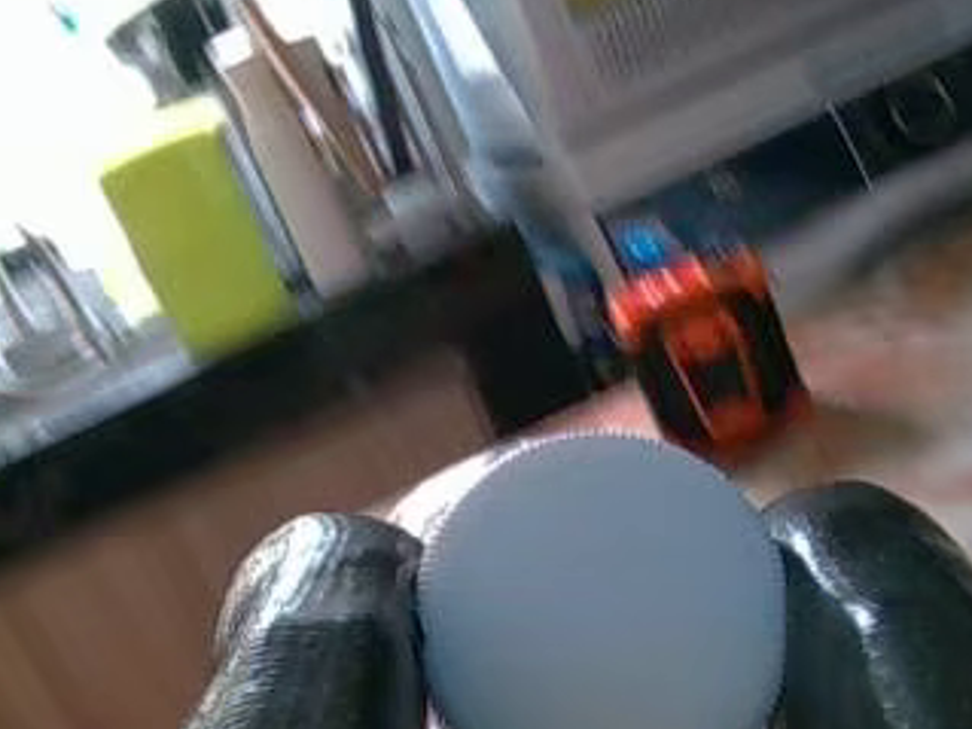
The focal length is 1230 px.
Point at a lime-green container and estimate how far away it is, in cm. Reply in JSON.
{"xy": [178, 199], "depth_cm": 111.3}
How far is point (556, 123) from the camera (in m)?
0.988
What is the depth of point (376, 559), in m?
0.093
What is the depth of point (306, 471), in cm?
110.4
